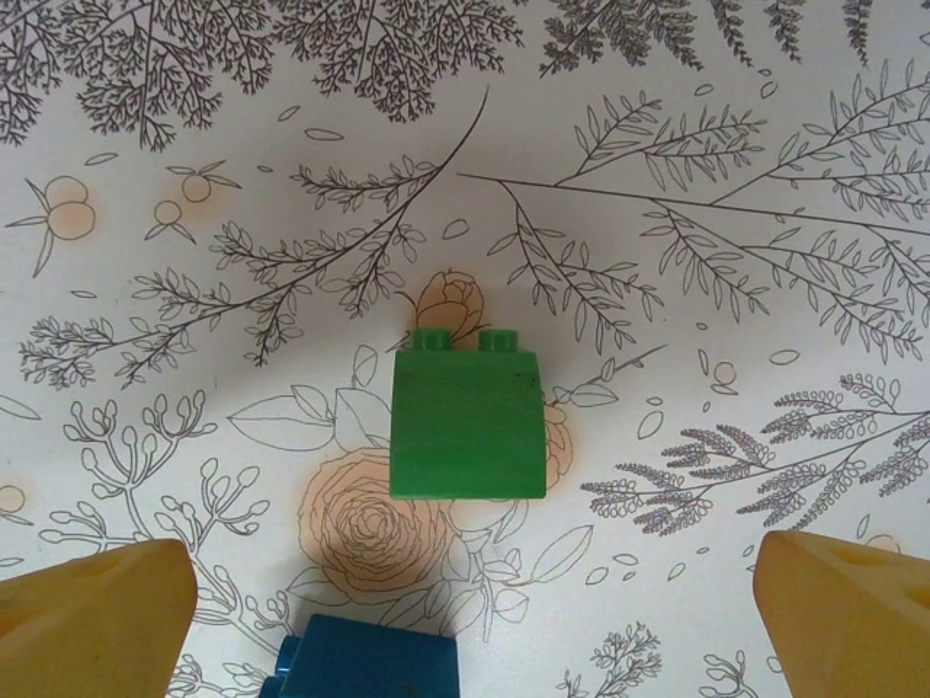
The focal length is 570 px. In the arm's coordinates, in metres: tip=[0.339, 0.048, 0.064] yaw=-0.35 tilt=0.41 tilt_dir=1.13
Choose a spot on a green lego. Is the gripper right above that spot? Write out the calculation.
Green lego: pixel (468, 425)
Spot straight below the gripper: (470, 521)
Gap right in the picture ≈ -0.001 m
Gap up in the picture ≈ 0.019 m
Picture right, in the arm's axes = (cos(yaw), sin(yaw)) = (cos(-0.35), sin(-0.35)) = (0.939, -0.343)
Picture up, in the arm's axes = (-sin(yaw), cos(yaw)) = (0.343, 0.939)
Move = gap right × picture right + gap up × picture up = -0.001 × (0.939, -0.343) + 0.019 × (0.343, 0.939) = (0.006, 0.018) m
Target = tip + move = (0.339, 0.048) + (0.006, 0.018) = (0.345, 0.066) m
Length of the move = √(0.006² + 0.018²) = 0.019 m
Lined up (within 0.02 m)? 0.019 < 0.02, so yes
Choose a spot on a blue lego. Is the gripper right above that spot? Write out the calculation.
Blue lego: pixel (372, 662)
Spot straight below the gripper: (470, 521)
Gap right in the picture ≈ -0.023 m
Gap up in the picture ≈ -0.038 m
Picture right, in the arm's axes = (cos(yaw), sin(yaw)) = (cos(-0.35), sin(-0.35)) = (0.939, -0.343)
Picture up, in the arm's axes = (-sin(yaw), cos(yaw)) = (0.343, 0.939)
Move = gap right × picture right + gap up × picture up = -0.023 × (0.939, -0.343) + (-0.038) × (0.343, 0.939) = (-0.035, -0.028) m
Target = tip + move = (0.339, 0.048) + (-0.035, -0.028) = (0.304, 0.020) m
Length of the move = √((-0.035)² + (-0.028)²) = 0.045 m
Lined up (within 0.02 m)? 0.045 ≥ 0.02, so no
